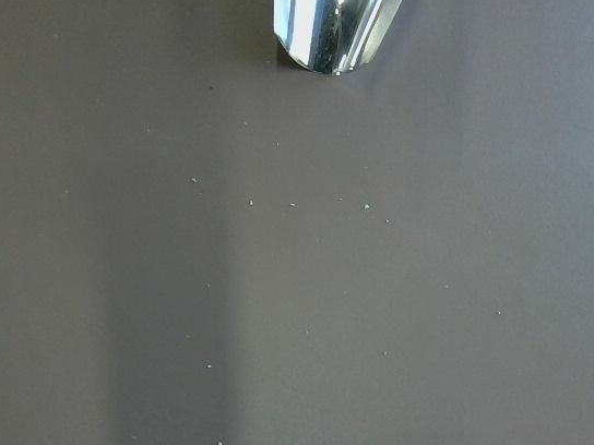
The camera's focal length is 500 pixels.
### How far away from the viewer does pixel <11, 403> sit? (in m)
0.369 metres.

### What's the distance from my viewpoint to pixel <113, 17>? (in m)
0.350 metres.

### Camera-to-pixel <339, 278> range? (in m)
0.358 metres.

